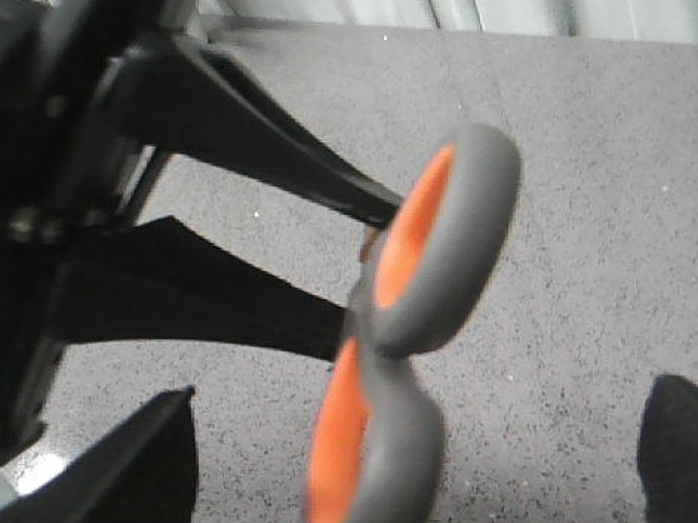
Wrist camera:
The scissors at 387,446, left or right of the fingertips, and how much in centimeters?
left by 0.6
